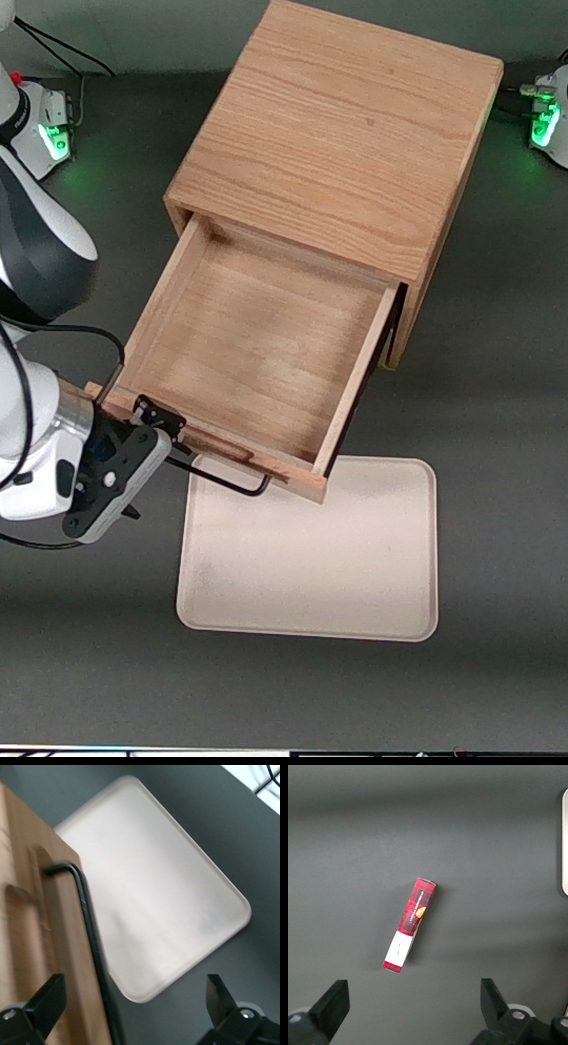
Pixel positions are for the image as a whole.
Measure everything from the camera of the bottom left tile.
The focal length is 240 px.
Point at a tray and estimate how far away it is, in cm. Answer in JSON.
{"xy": [164, 890], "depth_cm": 44.4}
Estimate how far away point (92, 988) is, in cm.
20.5
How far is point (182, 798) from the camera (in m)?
0.474
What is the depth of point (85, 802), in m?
0.511
